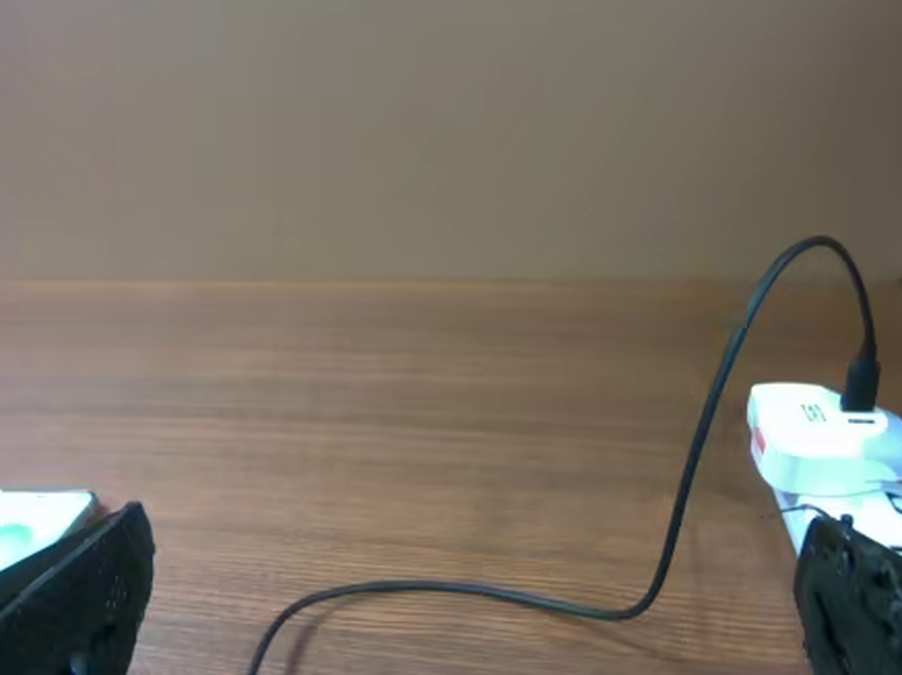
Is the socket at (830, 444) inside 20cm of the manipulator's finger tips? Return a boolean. false
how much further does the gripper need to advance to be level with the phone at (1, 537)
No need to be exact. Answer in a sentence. Along the gripper's pointing direction, the phone at (1, 537) lies ahead of the fingertips by 19cm.
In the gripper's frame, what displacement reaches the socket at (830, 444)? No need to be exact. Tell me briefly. Go 17cm right, 12cm down and 19cm forward.
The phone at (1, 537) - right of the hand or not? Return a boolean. false
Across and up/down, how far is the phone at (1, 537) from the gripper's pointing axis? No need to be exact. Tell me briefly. Move 25cm left and 19cm down.
